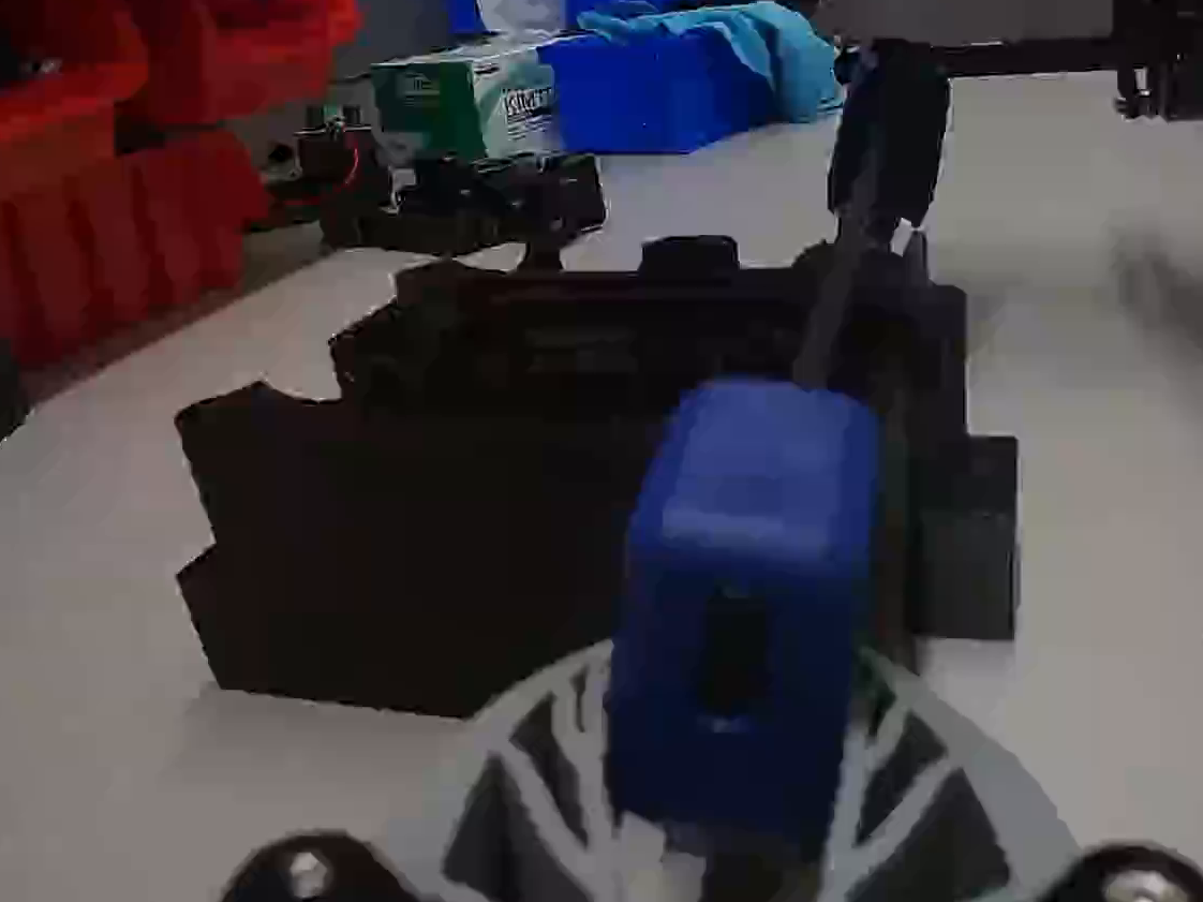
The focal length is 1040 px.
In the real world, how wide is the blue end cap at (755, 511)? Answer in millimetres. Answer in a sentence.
The real width of the blue end cap at (755, 511) is roughly 24 millimetres.

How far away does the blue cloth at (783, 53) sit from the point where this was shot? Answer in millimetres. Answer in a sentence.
The depth of the blue cloth at (783, 53) is 723 millimetres.

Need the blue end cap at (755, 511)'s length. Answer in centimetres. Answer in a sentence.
Measured along its longest side, the blue end cap at (755, 511) is about 5 centimetres.

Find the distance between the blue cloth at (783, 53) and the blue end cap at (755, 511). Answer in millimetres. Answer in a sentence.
From the blue cloth at (783, 53) to the blue end cap at (755, 511) it is 670 millimetres.

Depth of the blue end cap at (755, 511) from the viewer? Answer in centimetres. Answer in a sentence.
The blue end cap at (755, 511) has a depth from the camera of 10 centimetres.

